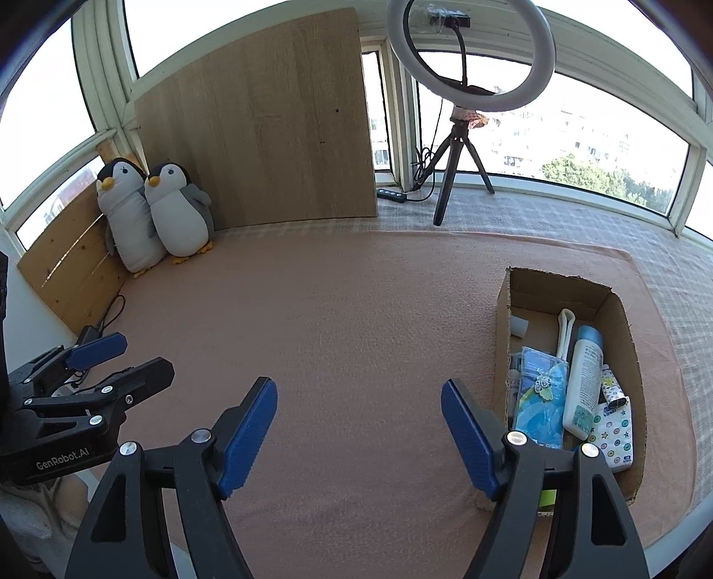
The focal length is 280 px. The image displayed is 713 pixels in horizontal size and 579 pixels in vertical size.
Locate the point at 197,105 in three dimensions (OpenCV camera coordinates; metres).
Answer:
(-0.328, -0.418, 0.373)

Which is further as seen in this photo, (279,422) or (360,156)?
(360,156)

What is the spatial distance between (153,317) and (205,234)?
205 millimetres

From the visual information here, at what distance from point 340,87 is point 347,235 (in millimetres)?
268

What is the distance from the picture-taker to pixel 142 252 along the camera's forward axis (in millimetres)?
483

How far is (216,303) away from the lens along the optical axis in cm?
41.2

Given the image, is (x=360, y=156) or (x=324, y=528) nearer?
(x=324, y=528)

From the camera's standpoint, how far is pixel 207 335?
1.216ft

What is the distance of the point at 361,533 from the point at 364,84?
590 mm

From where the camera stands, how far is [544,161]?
18.46 inches

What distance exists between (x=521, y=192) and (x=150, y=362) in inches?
27.43

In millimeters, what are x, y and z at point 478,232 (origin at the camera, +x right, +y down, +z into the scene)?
(207, -133, 429)

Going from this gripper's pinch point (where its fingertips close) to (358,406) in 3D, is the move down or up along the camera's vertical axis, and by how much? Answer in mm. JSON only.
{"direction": "down", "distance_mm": 67}

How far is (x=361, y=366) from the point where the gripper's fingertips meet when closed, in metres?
0.182

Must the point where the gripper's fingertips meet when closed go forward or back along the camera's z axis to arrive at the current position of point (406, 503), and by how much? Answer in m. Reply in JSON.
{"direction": "forward", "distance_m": 0.077}

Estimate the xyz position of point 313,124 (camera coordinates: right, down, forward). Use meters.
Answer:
(-0.078, -0.322, 0.397)

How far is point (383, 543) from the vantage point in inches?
7.21

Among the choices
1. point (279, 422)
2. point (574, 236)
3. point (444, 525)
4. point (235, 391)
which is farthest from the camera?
point (574, 236)

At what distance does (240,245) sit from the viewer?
1.679 ft

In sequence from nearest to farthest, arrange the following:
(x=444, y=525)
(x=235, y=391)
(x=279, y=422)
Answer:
(x=444, y=525), (x=279, y=422), (x=235, y=391)

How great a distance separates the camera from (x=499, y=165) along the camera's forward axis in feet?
1.690

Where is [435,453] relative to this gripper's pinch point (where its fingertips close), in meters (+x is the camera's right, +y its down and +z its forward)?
(0.074, 0.104, 0.105)

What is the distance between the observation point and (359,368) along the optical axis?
307mm

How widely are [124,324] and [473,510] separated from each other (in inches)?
25.90

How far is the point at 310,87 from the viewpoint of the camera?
1.148 feet

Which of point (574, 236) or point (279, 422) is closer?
point (279, 422)

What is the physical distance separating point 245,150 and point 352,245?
29.3 centimetres
